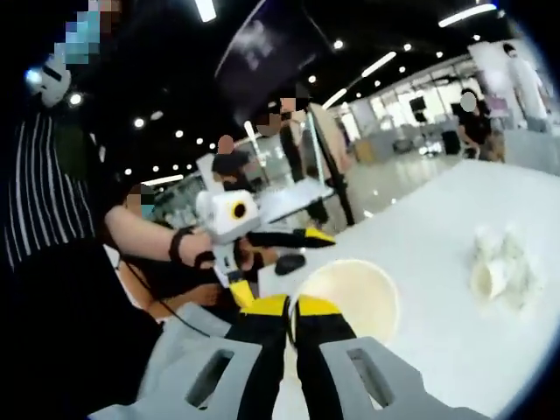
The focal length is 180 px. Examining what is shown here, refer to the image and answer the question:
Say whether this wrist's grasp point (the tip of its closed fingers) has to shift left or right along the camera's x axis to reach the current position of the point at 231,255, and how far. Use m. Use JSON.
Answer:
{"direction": "left", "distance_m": 0.090}

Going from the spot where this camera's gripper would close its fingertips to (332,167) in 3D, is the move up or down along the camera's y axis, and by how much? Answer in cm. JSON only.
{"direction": "up", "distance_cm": 22.9}

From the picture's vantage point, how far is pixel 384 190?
2.978 m

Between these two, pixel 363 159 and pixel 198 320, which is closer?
pixel 198 320

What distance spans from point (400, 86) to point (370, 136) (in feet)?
6.723

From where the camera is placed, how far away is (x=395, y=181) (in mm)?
3143

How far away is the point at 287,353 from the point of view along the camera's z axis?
26.4cm

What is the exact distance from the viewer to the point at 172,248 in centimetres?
30.1

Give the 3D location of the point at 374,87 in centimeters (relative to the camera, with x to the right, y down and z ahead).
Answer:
(265.4, -390.1, 437.7)

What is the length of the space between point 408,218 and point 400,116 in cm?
560.7

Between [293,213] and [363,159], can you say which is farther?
[363,159]

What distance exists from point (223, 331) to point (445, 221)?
0.612 m

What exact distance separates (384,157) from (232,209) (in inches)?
222.86

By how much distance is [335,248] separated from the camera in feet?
1.770

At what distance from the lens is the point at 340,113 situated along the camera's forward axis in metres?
5.102

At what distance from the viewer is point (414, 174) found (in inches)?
119.70

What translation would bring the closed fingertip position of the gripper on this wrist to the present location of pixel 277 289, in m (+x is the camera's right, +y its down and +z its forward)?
(-0.042, 0.145, 0.332)

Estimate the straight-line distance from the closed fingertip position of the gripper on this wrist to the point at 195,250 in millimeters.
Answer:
243

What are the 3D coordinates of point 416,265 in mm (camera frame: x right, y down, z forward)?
(278, 115, 325)

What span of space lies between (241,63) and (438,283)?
91.5 centimetres

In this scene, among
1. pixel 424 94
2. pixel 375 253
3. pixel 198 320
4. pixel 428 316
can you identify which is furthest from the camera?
pixel 424 94

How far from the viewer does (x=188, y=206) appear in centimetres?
537.0

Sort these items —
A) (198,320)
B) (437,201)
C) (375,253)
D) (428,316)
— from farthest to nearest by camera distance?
1. (437,201)
2. (375,253)
3. (198,320)
4. (428,316)

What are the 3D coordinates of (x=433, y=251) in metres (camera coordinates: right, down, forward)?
(0.334, 0.089, 0.330)

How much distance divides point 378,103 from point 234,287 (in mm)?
6170

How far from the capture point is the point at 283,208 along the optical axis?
62.5 cm

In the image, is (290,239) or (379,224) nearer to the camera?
(290,239)
